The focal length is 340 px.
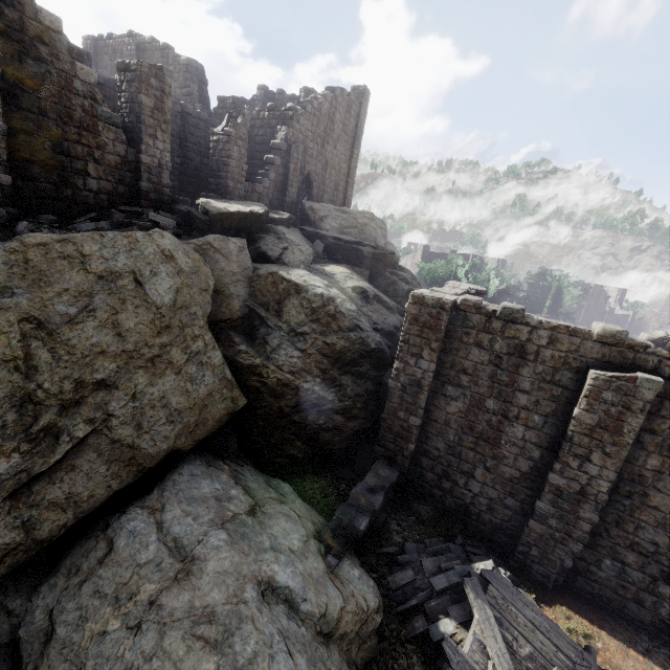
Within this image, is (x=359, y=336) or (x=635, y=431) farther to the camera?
(x=359, y=336)

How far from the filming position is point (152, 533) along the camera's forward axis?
7.18 meters

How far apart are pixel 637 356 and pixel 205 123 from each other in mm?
24304

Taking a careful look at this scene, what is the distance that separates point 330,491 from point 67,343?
355 inches

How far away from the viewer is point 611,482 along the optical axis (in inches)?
338

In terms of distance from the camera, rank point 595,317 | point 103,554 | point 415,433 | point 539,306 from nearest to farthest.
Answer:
point 103,554, point 415,433, point 539,306, point 595,317

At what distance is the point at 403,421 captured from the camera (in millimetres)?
11367

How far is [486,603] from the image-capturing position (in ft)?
23.8

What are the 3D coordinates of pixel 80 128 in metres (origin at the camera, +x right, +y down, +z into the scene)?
(-8.41, -6.82, 11.05)

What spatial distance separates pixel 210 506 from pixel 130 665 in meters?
3.06

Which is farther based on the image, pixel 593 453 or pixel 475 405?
pixel 475 405

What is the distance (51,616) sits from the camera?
6.07 m

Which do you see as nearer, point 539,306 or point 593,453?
point 593,453

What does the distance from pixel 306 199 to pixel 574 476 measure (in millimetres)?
23034

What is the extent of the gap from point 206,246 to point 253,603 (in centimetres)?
997

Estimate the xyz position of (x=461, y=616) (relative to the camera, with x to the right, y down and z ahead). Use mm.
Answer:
(2943, 6558, 7816)

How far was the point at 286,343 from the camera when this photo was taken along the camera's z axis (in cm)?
1170

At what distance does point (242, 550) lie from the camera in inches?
276

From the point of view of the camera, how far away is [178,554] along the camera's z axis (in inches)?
270

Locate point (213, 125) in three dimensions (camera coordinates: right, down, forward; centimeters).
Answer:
(-779, -1341, 2141)

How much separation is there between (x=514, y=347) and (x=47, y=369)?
37.7ft

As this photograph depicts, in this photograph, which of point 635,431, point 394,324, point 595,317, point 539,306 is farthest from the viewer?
point 595,317

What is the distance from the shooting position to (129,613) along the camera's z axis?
5.80 meters
